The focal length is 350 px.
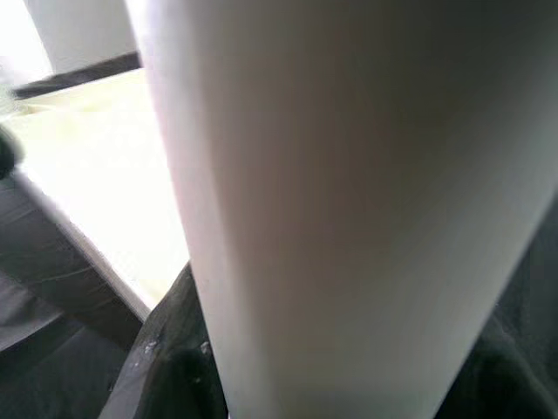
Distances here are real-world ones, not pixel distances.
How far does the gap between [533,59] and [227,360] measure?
0.210ft

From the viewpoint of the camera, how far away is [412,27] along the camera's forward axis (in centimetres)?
3.9

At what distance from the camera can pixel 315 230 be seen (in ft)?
0.165

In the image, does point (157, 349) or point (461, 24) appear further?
point (157, 349)

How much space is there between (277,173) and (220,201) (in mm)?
11

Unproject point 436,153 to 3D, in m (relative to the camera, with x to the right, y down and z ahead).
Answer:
(0.020, -0.007, 0.045)

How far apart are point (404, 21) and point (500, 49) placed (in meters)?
0.012

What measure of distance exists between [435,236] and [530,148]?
0.055 ft

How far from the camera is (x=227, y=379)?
6.4cm

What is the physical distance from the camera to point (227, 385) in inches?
2.56

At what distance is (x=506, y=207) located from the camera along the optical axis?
0.051 metres

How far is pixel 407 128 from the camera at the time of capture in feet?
0.143

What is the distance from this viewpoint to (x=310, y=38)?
0.130 ft

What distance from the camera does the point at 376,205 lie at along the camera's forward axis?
0.048m

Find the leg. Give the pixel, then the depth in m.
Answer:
(350,210), 0.049 m

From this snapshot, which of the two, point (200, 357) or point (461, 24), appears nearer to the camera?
point (461, 24)

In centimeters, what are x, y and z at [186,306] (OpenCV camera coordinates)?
(-1.7, 1.9, 6.4)
